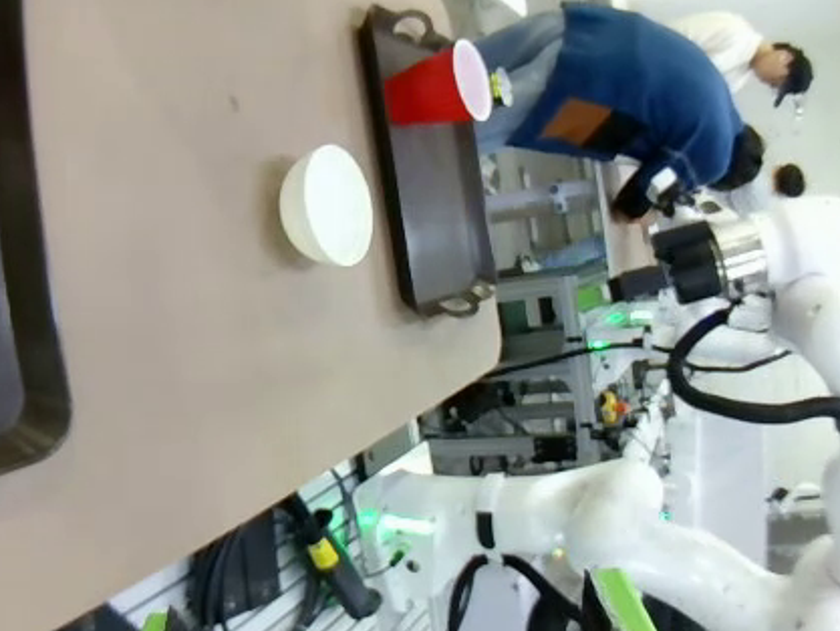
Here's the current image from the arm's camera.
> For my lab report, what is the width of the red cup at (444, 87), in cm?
Approx. 8.4 cm
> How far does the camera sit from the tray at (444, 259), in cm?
Approx. 97.4 cm
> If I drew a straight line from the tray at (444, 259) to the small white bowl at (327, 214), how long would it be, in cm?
Approx. 35.5 cm
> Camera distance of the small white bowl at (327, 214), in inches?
Approx. 25.6 in
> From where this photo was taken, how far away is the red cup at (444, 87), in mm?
Approx. 855 mm
